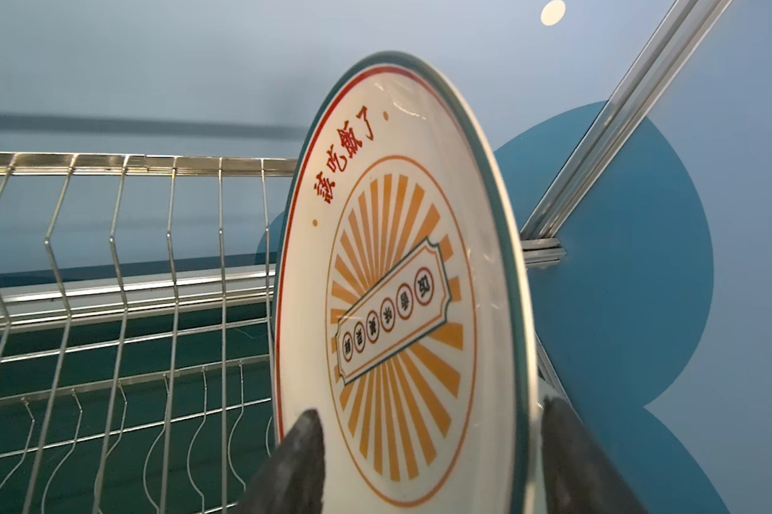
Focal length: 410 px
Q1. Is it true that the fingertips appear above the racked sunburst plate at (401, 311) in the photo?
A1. no

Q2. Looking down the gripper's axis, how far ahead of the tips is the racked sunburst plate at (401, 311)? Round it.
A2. 2 in

